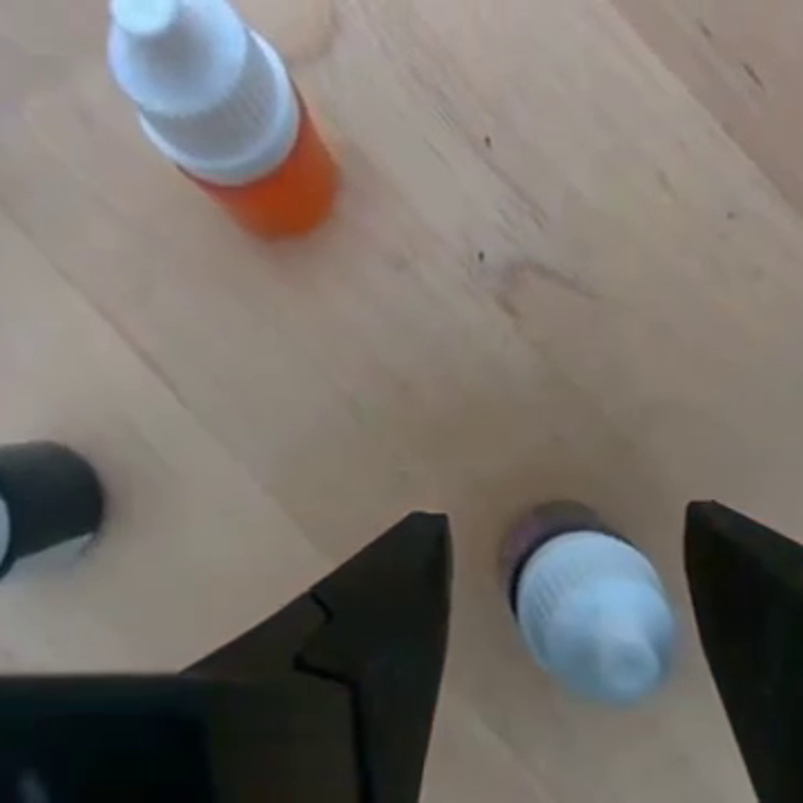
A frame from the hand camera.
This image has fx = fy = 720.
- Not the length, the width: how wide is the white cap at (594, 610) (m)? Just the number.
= 0.016
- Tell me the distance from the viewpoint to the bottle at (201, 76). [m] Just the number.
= 0.072
